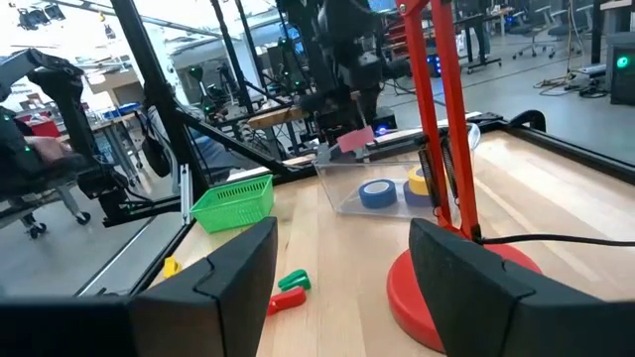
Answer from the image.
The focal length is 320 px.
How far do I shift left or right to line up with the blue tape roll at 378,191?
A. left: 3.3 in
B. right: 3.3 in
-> B
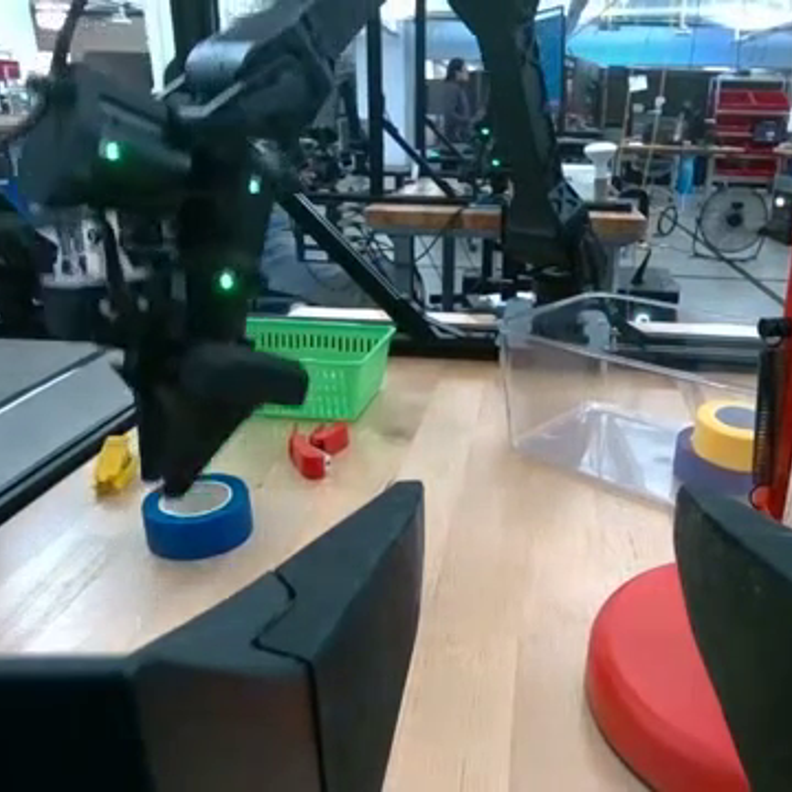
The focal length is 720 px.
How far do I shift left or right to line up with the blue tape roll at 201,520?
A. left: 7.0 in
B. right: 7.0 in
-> A
